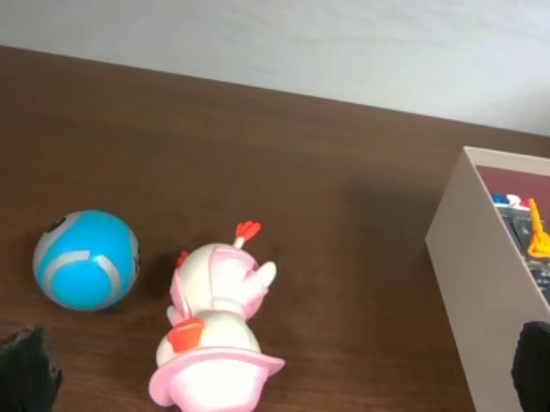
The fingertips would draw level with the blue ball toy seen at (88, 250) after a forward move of 15.0 cm.
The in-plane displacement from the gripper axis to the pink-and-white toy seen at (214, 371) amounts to 3.5 cm to the left and 10.9 cm down.
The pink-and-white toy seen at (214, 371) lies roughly 14.8 cm from the fingertips.
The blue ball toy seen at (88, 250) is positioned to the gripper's left.
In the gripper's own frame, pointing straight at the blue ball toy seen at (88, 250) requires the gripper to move down.
